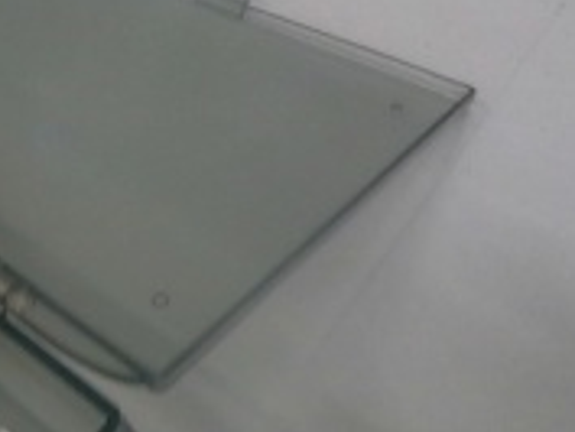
1. The point at (186, 99) is it farther from camera than the point at (391, 329)?
yes
2. Estimate the distance from the camera to the point at (420, 284).
about 166 mm
3. what is distance of the point at (271, 125) to the camera
about 199 mm
4. Who's farther from the camera here, the point at (245, 342) or the point at (196, 138)?
the point at (196, 138)
5. Please tell me the depth of the point at (37, 30) as seen from the camera.
about 234 mm
6. If you measured straight from the point at (186, 99) to the point at (196, 138) with a ruler, what would you get?
about 17 mm
7. In the actual world, the point at (245, 342) is how far from the point at (391, 329)?
about 33 mm
